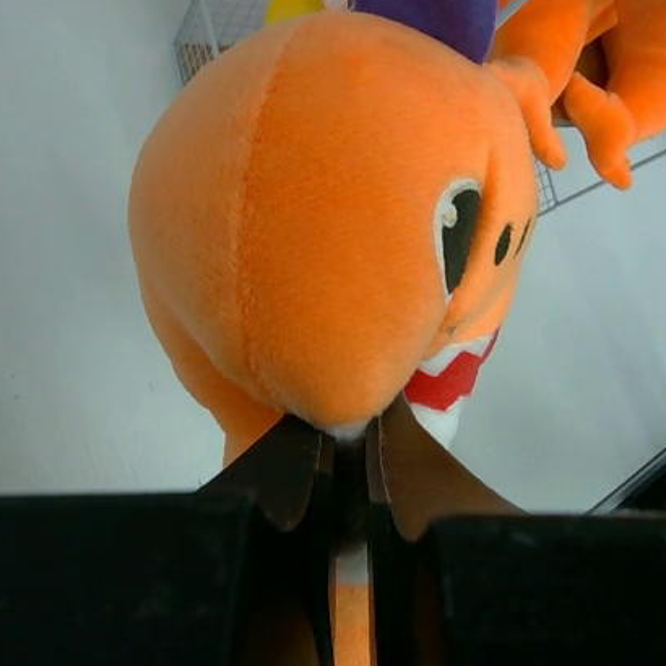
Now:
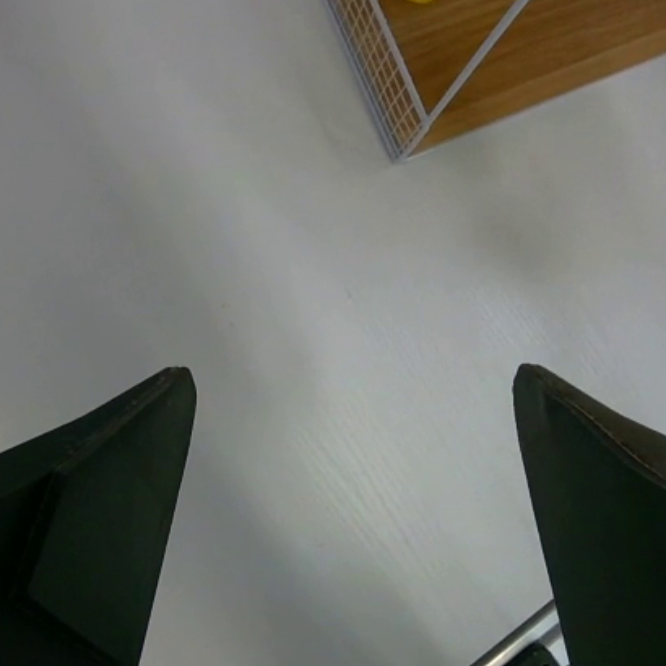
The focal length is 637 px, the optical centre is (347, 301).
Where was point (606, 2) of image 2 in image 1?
hidden
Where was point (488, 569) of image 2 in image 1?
out of view
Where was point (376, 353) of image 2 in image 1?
[166, 452]
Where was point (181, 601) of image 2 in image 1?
out of view
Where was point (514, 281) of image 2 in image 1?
hidden
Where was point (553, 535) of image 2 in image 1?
on the gripper
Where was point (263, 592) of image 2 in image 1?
out of view
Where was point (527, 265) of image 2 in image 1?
hidden
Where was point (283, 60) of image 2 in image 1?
[135, 154]
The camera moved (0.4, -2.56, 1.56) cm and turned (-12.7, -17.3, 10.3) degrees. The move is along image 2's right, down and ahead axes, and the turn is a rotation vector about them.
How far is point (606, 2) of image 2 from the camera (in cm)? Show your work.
In image 1: hidden, so can't triangulate
Depth by eye ≈ 49.8 cm
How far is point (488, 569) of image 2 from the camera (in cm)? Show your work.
In image 1: out of view, so can't triangulate
Depth by eye ≈ 46.3 cm
